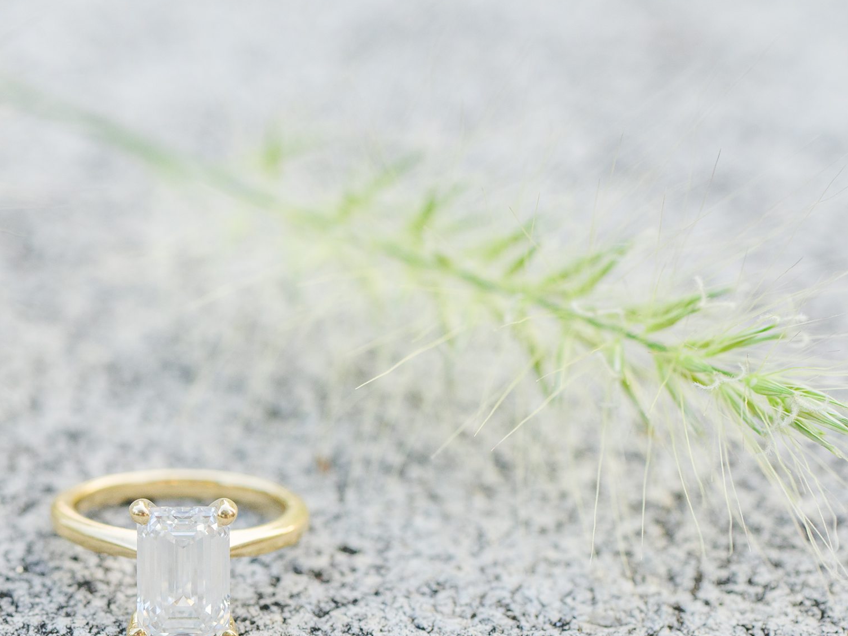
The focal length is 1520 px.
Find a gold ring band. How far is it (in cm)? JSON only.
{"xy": [178, 489], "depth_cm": 13.3}
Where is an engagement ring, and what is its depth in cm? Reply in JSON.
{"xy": [181, 543], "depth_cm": 11.4}
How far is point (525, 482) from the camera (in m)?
0.134
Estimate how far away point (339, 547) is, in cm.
12.6
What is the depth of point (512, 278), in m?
0.127
